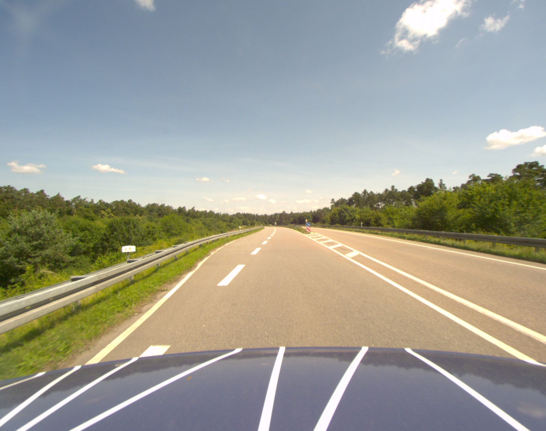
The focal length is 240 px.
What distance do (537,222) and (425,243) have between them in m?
8.62

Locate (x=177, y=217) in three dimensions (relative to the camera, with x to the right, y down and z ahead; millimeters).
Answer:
(-30118, 788, 79211)

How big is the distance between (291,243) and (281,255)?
23.2 feet

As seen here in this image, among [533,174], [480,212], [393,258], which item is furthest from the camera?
[533,174]

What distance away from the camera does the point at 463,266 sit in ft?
26.7

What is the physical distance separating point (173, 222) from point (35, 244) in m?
53.1

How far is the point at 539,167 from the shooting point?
218ft

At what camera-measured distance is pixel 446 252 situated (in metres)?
11.5

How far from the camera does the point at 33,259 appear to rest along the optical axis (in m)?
23.5

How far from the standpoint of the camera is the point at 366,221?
42.6m

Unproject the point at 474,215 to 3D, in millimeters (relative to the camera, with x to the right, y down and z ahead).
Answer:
(17318, -4, 20366)

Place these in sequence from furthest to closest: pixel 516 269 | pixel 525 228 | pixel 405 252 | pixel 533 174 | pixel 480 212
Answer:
pixel 533 174 → pixel 480 212 → pixel 525 228 → pixel 405 252 → pixel 516 269

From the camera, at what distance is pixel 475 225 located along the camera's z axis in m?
18.2

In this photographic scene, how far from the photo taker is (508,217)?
16314 mm

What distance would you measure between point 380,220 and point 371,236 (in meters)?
17.1

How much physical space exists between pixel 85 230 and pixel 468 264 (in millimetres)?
46947

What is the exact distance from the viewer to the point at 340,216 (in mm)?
56401

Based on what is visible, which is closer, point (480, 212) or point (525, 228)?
point (525, 228)

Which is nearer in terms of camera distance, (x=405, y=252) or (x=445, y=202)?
(x=405, y=252)

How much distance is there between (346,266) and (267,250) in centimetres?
636

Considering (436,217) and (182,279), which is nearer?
(182,279)

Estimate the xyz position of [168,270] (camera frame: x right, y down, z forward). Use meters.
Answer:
(-3.71, 1.97, 8.85)

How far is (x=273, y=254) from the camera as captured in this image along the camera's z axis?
1251 centimetres
